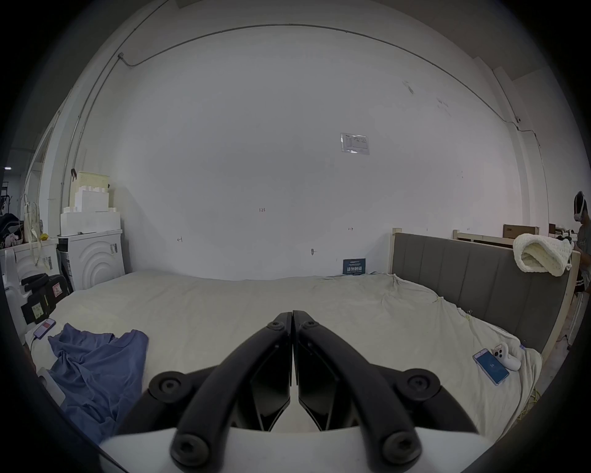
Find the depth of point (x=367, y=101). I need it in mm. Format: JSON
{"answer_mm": 1111}
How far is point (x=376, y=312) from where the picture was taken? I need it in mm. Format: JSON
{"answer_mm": 637}
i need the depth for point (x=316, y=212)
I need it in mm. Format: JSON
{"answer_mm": 1175}
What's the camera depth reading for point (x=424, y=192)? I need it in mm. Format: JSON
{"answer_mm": 1212}
